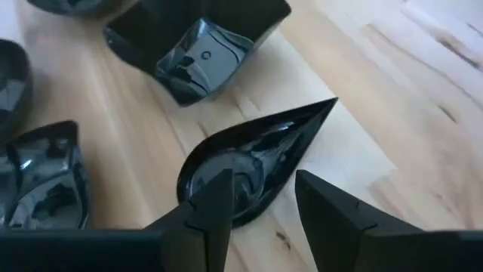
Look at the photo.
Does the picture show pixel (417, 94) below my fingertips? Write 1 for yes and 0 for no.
0.

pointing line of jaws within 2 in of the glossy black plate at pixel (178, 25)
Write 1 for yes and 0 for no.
0

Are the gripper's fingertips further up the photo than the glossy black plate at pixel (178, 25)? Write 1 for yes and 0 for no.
0.

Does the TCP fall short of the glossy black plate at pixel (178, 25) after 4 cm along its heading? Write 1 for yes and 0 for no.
1

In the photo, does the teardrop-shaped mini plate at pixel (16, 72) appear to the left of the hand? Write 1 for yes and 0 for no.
1

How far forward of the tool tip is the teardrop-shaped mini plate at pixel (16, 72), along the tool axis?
69 mm.

